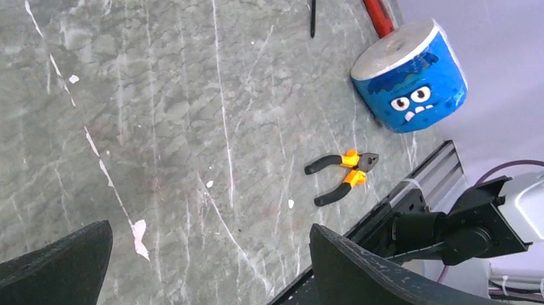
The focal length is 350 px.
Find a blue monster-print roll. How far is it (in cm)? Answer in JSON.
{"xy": [408, 75], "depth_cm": 41.5}
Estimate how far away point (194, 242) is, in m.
0.31
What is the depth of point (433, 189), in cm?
58.7
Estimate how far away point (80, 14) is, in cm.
27.6
